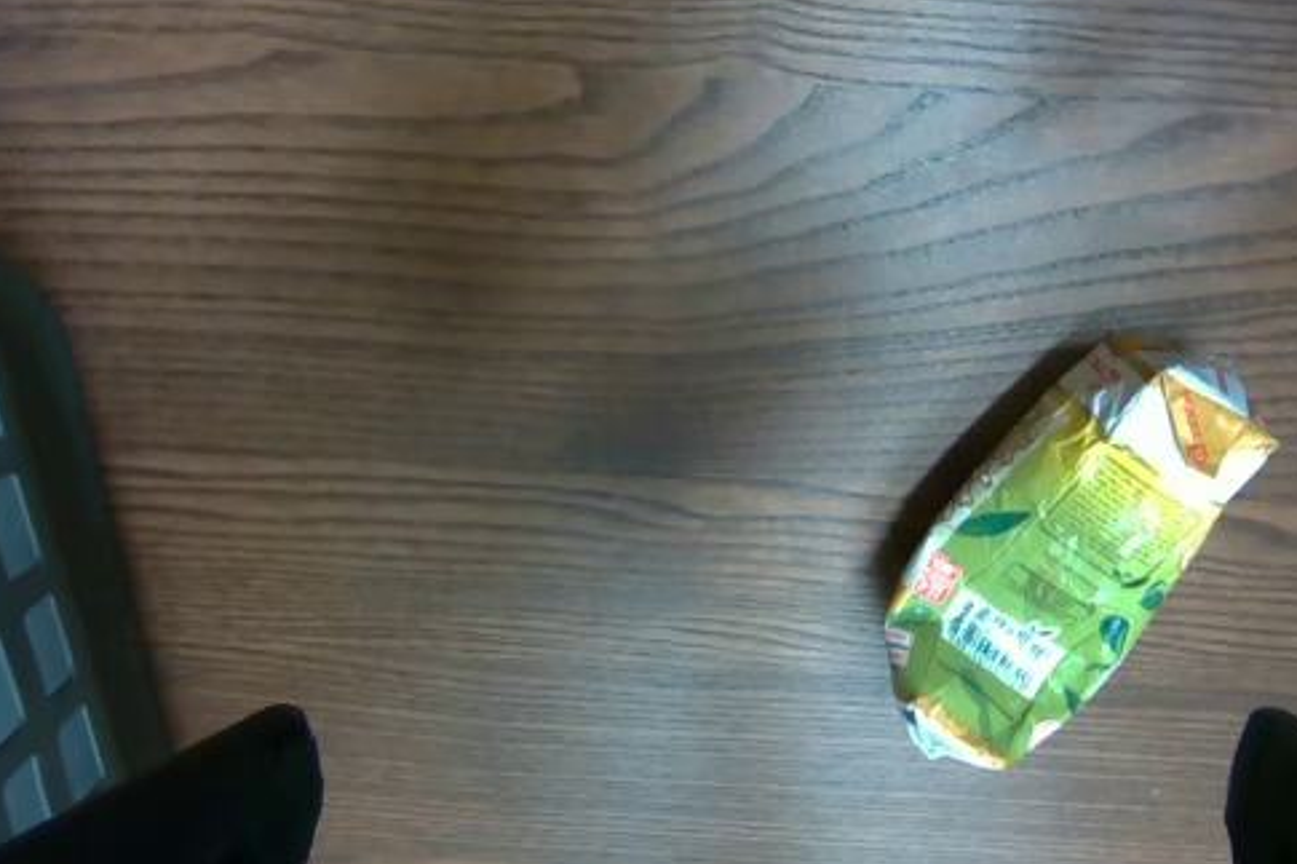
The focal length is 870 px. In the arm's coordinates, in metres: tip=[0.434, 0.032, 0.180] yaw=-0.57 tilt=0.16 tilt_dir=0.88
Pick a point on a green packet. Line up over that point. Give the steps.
Green packet: at (1063, 541)
Spot straight below the gripper: (748, 379)
Error right in the picture ≈ 0.089 m
Error up in the picture ≈ -0.037 m
Picture right, in the arm's axes = (cos(yaw), sin(yaw)) = (cos(-0.57), sin(-0.57)) = (0.842, -0.540)
Picture up, in the arm's axes = (-sin(yaw), cos(yaw)) = (0.540, 0.842)
Move = error right × picture right + error up × picture up = 0.089 × (0.842, -0.540) + (-0.037) × (0.540, 0.842) = (0.055, -0.079) m
Target = tip + move = (0.434, 0.032) + (0.055, -0.079) = (0.489, -0.047) m
Distance to move = √(0.055² + (-0.079)²) = 0.096 m
Already lined up (within 0.02 m)? 0.096 ≥ 0.02, so no
